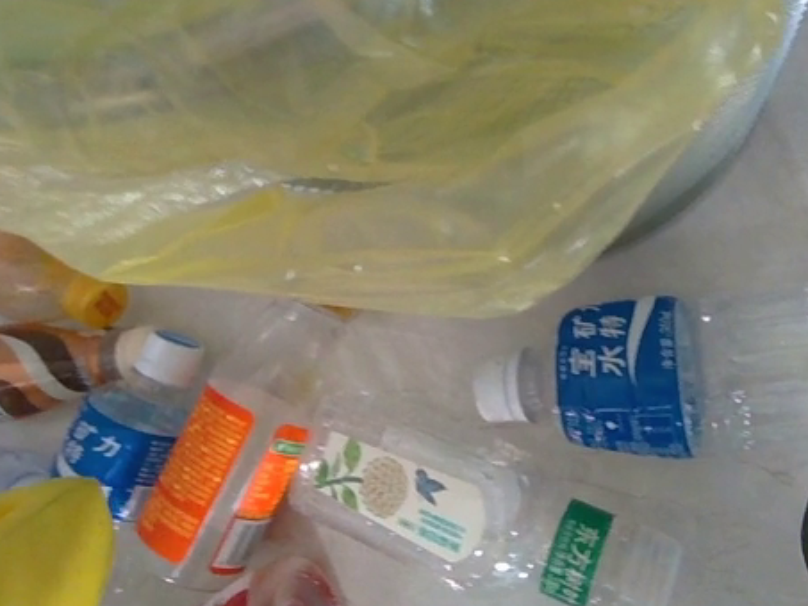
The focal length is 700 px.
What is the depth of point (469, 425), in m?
0.341
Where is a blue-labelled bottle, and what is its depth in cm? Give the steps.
Pixel: (646, 376)
Edge pixels: (682, 301), (693, 454)
Apparent size = sqrt((693 - 682)^2 + (454 - 301)^2) = 153 px
True size ≈ 5.9 cm
Depth = focal length * true size / apparent size = 700 * 5.9 / 153 = 27.0 cm
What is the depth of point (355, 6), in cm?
7.0
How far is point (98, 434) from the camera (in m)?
0.341
